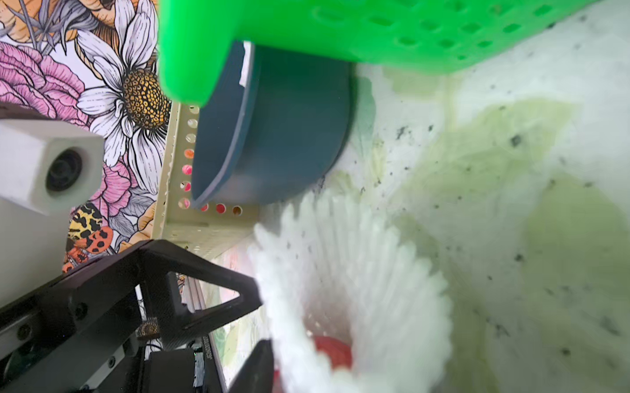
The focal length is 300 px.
### From where the camera sits, does the point at (612, 239) lie nearer than the point at (451, 115)? Reply YES or NO.
YES

### How far off is the point at (172, 341) from whoever took this picture? Report lengths in centimetres.
20.3 centimeters

### how far away is the point at (168, 79) from the camera in this shot
Report lengths in centimetres.
6.4 centimeters

### How do the point at (172, 366) and the point at (252, 65) compare, which is closer to the camera?
the point at (252, 65)

### depth of the point at (539, 349)
Report lengths in centimetres.
8.3 centimeters

### How far is the point at (172, 341) away from the point at (168, 79)? Report lengths in centimetres.
18.9 centimeters

